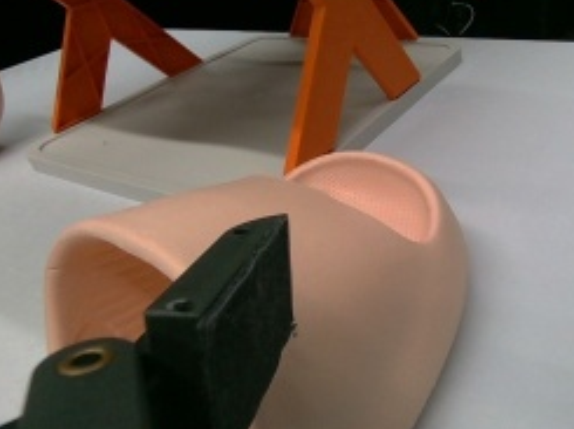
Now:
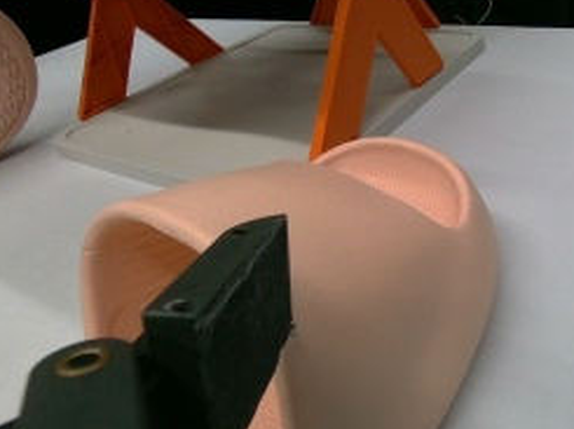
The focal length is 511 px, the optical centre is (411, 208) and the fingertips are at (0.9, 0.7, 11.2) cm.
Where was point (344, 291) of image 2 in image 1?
[323, 301]
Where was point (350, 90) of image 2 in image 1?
[325, 103]
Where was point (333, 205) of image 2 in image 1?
[306, 219]
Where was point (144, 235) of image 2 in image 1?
[107, 254]
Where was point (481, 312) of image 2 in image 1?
[452, 321]
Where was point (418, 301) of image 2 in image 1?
[386, 314]
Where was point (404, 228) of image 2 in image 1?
[371, 243]
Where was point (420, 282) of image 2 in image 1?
[388, 296]
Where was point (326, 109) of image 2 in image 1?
[301, 122]
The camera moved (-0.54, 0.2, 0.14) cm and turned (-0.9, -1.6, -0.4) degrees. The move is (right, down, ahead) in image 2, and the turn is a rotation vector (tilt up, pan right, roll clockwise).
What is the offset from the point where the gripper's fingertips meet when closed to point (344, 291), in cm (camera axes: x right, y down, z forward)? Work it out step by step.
Same point in image 1: (323, 301)
Lens distortion: small
Without the rotation = (323, 301) rotated by (0.9, 1.6, 0.4) degrees = (337, 292)
Shift in x = 337 - 344 = -7 px, too small to triangulate
Depth ≈ 12.6 cm
Right of the camera = (x - centre x) * depth / focal length = (344 - 411) * 12.6 / 511 = -1.7 cm
Down from the camera = (y - centre y) * depth / focal length = (291 - 208) * 12.6 / 511 = 2.0 cm
Offset = (right, down, depth) - fingertips = (-1.7, 2.0, 12.6) - (0.9, 0.7, 11.2) = (-2.6, 1.3, 1.4) cm
Between the fingers? maybe
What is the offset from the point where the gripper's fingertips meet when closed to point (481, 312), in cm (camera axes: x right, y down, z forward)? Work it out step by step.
Same point in image 1: (452, 321)
Lens distortion: small
Without the rotation = (452, 321) rotated by (0.9, 1.6, 0.4) degrees = (465, 313)
Shift in x = 465 - 481 = -16 px
Pixels from centre = 465 - 411 = 54 px
Depth = (focal length * move right - pixels from centre * move ahead) / shift = (511 * (-0.54) - 54 * 0.14) / (-16) = (-275.94 - 7.56) / (-16) = -283.5 / (-16) = 17.7 cm
Right of the camera = (x - centre x) * depth / focal length = (481 - 411) * 17.7 / 511 = 2.4 cm
Down from the camera = (y - centre y) * depth / focal length = (312 - 208) * 17.7 / 511 = 3.6 cm
Offset = (right, down, depth) - fingertips = (2.4, 3.6, 17.7) - (0.9, 0.7, 11.2) = (1.5, 2.9, 6.5) cm
Between the fingers? no
